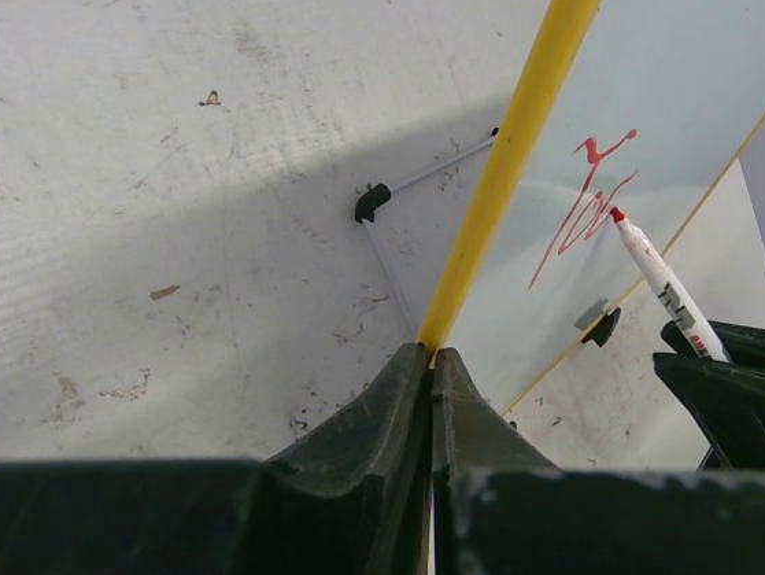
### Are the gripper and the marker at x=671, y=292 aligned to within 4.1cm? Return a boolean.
false

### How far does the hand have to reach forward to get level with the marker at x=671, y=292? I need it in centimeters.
~6.3cm

